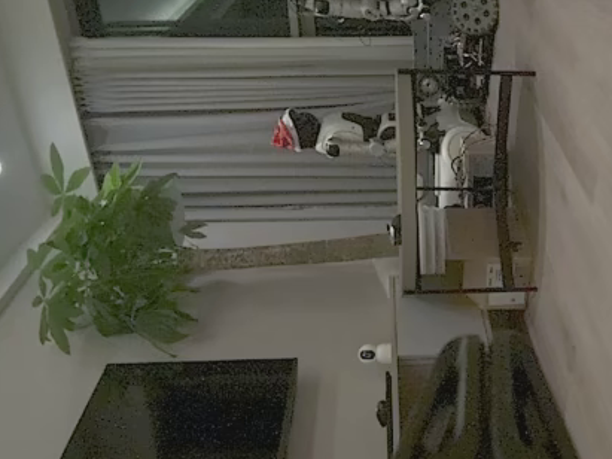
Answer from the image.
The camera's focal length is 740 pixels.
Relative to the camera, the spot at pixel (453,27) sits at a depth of 332.8cm.
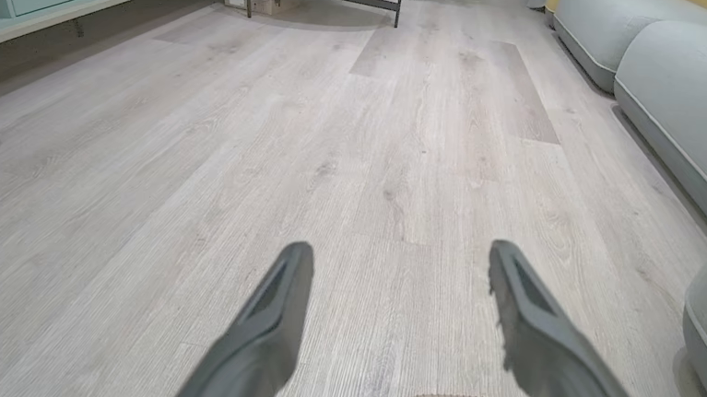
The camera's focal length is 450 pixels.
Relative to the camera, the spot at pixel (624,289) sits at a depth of 82.4cm.
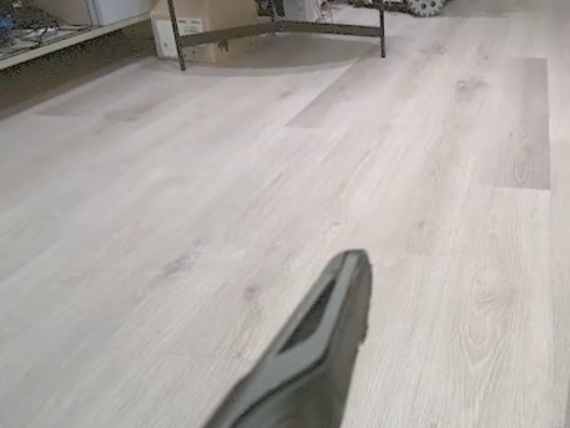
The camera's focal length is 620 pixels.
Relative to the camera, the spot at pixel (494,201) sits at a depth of 128.8cm.
